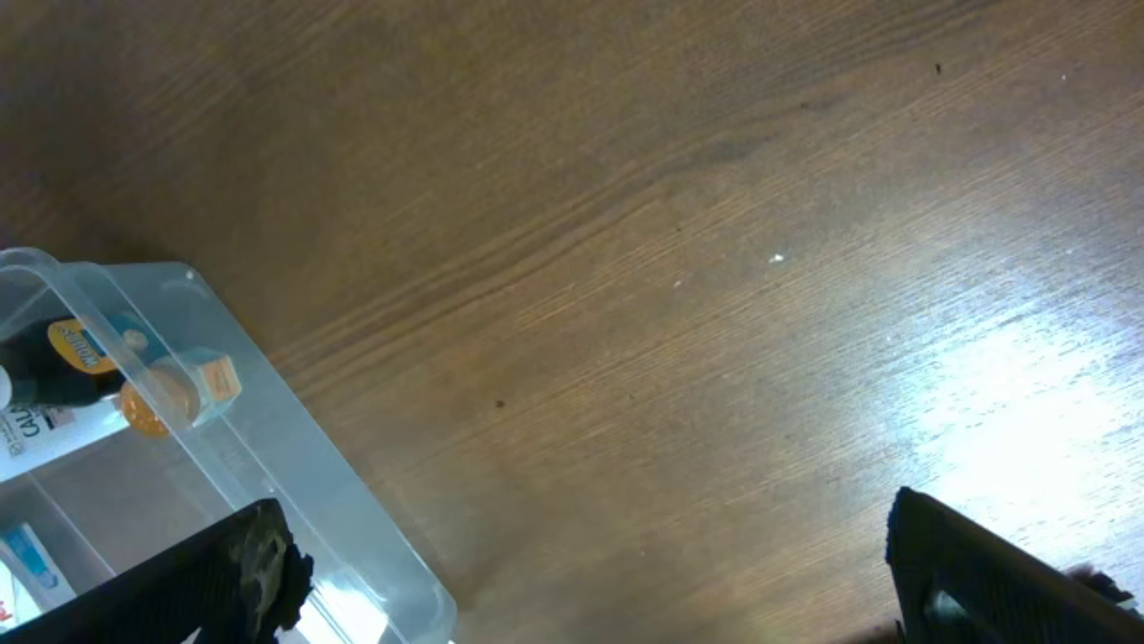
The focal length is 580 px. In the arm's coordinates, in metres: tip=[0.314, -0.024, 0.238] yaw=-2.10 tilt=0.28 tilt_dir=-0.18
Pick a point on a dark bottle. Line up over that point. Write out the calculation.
Dark bottle: at (58, 369)
Spot straight below the gripper: (610, 308)
Offset right in the picture: about -0.290 m
Offset up in the picture: about -0.028 m
Picture right, in the arm's axes = (cos(yaw), sin(yaw)) = (cos(-2.10), sin(-2.10)) = (-0.505, -0.863)
Picture up, in the arm's axes = (-sin(yaw), cos(yaw)) = (0.863, -0.505)
Move = offset right * picture right + offset up * picture up = -0.290 * (-0.505, -0.863) + (-0.028) * (0.863, -0.505) = (0.122, 0.264) m
Target = tip + move = (0.314, -0.024) + (0.122, 0.264) = (0.436, 0.240) m
Distance to move = sqrt(0.122^2 + 0.264^2) = 0.291 m
Lined up before moving (within 0.02 m)? 0.291 >= 0.02, so no
